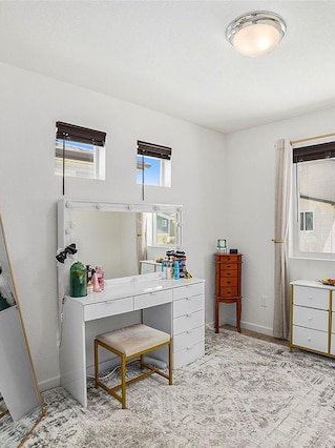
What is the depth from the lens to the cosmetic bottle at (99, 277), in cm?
285.3
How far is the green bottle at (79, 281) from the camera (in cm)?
259.8
